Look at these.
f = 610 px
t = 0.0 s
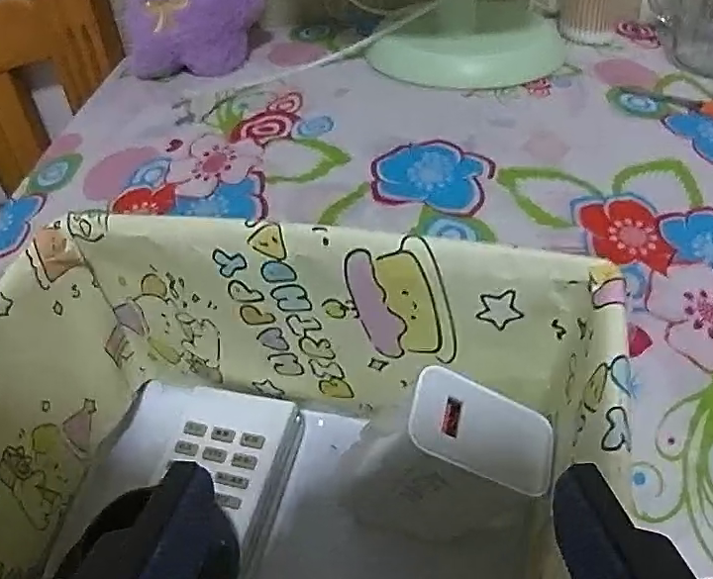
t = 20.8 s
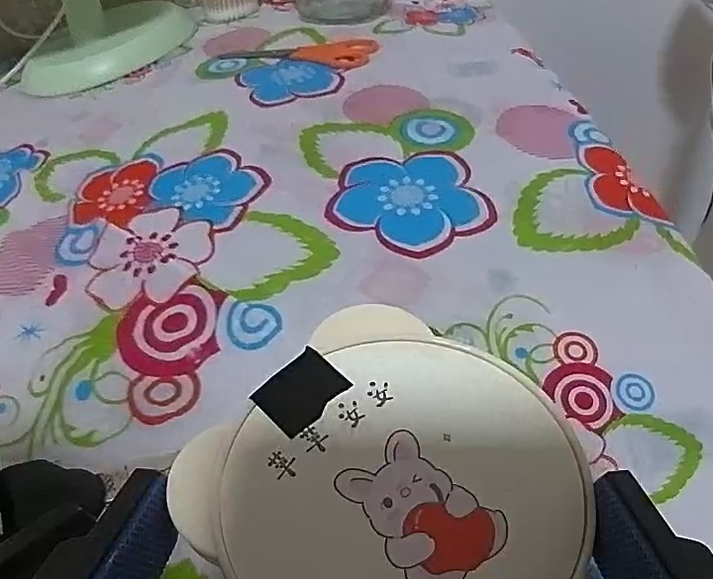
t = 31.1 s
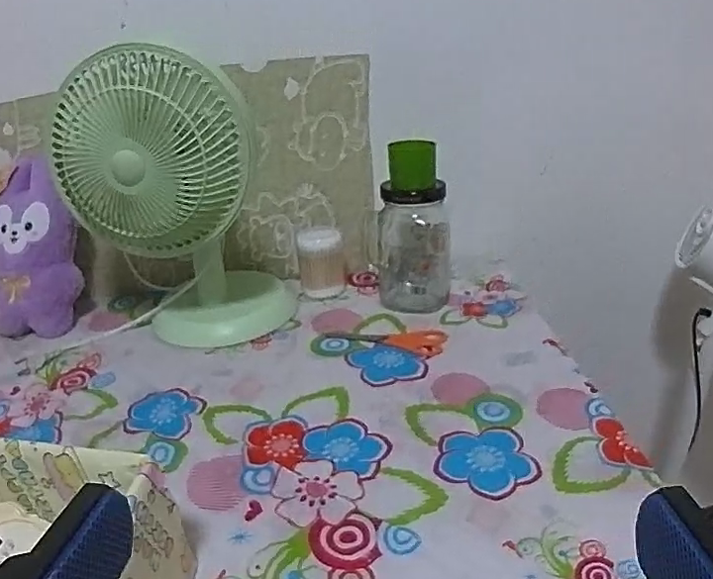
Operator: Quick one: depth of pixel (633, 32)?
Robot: 28.0 inches
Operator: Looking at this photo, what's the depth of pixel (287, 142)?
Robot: 29.4 inches
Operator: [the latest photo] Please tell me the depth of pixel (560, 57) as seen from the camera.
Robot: 28.5 inches
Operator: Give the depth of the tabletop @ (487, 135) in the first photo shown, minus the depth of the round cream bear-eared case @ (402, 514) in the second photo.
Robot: 11.4 inches
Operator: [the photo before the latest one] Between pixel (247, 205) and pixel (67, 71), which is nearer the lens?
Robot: pixel (247, 205)
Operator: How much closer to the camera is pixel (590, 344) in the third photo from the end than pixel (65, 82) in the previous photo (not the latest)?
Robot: 11.8 inches
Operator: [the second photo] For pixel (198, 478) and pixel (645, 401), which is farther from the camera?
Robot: pixel (645, 401)
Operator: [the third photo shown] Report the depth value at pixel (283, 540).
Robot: 15.2 inches
